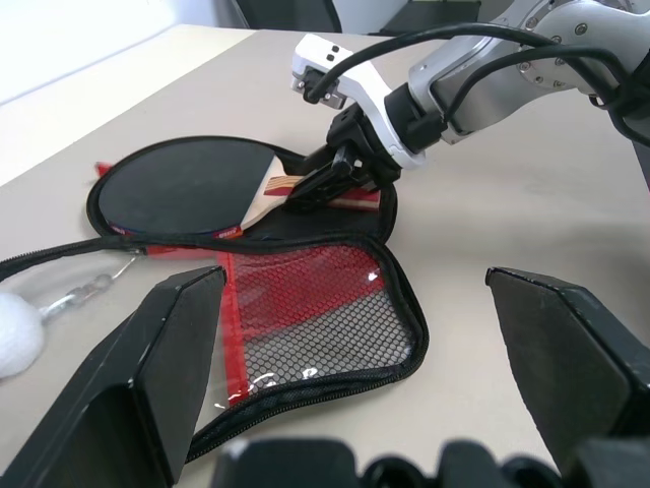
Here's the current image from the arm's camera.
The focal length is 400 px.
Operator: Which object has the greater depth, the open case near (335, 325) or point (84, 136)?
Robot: Point (84, 136).
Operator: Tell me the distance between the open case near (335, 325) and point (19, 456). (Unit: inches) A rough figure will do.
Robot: 8 inches.
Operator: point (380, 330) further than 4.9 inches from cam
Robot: Yes.
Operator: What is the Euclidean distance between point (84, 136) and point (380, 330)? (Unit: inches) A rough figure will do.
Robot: 17 inches.
